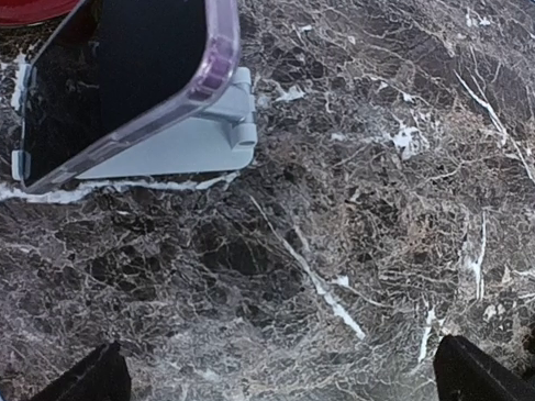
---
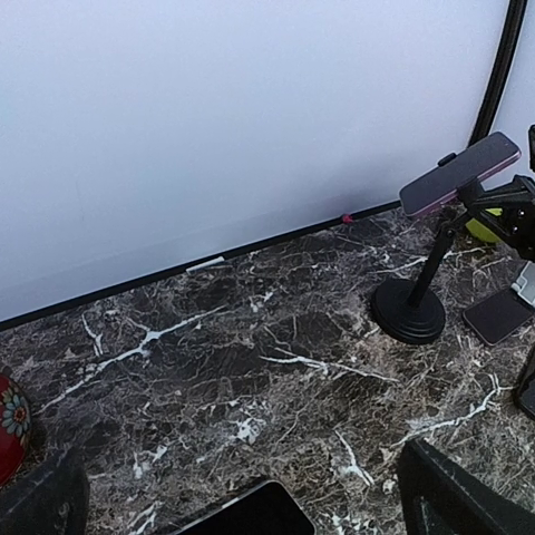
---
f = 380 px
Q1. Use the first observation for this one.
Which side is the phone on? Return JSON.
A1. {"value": "left"}

